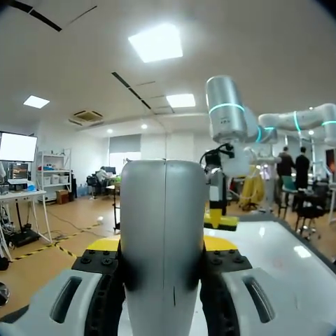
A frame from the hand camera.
How far from the camera would you say pixel [269, 203] is (meters)? Leave out the unit. Answer: 1.88
Next: pixel [117, 110] or pixel [171, 125], which is closer to the camera? Answer: pixel [117, 110]
How far back from the lens is pixel [169, 138] (meters)? Leave out the unit. Answer: 5.17
